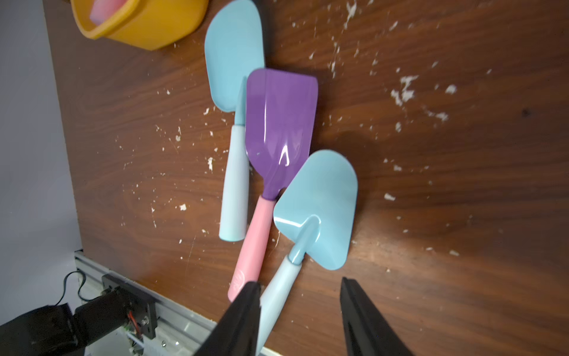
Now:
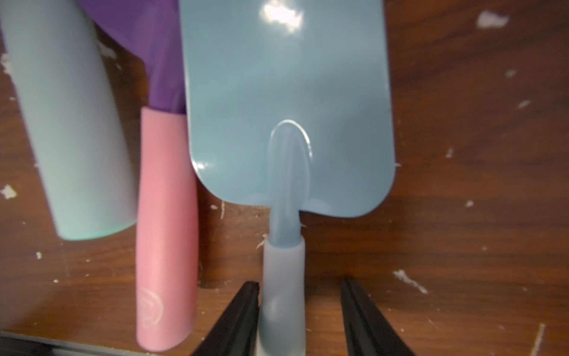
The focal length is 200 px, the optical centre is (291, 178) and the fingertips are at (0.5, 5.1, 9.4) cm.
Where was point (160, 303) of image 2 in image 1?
[243, 278]
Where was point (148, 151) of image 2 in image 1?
[257, 212]
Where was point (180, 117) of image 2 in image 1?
[272, 202]
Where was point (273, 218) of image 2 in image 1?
[293, 248]
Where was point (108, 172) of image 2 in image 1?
[241, 216]
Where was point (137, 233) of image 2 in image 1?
[243, 244]
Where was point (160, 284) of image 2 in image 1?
[246, 269]
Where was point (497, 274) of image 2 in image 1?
[405, 315]
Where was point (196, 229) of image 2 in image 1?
[265, 248]
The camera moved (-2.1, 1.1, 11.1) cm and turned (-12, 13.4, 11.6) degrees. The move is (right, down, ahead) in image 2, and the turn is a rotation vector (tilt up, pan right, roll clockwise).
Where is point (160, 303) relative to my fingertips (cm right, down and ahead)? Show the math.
In image 1: (243, 278)
Lens distortion: small, but non-square pixels can throw off triangulation
Depth ≈ 8.8 cm
Right of the camera ≈ -5.8 cm
Down from the camera ≈ 5.1 cm
From the fingertips = (right, down, depth) − fingertips = (-5.8, 5.1, 8.8) − (0.5, 5.1, 9.4) = (-6.3, 0.0, -0.6) cm
Between the fingers? no
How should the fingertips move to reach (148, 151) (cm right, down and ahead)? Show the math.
In image 1: (257, 212)
Lens distortion: small
Corrected for the turn = (257, 212) rotated by (12, -13.4, -11.6) degrees = (211, 182)
Parallax in x = 211 − 148 = 63 px
Pixels from centre = 211 − 291 = -80 px
Depth = (focal length × move right − pixels from centre × move ahead) / parallax = (200 × (-2.1) − (-80) × 11.1) / 63 = (-420 − (-888)) / 63 = 468 / 63 = 7.4 cm
Right of the camera = (x − centre x) × depth / focal length = (148 − 291) × 7.4 / 200 = -5.3 cm
Down from the camera = (y − centre y) × depth / focal length = (151 − 178) × 7.4 / 200 = -1.0 cm
From the fingertips = (right, down, depth) − fingertips = (-5.3, -1.0, 7.4) − (0.5, 5.1, 9.4) = (-5.8, -6.1, -2.0) cm
Between the fingers? no
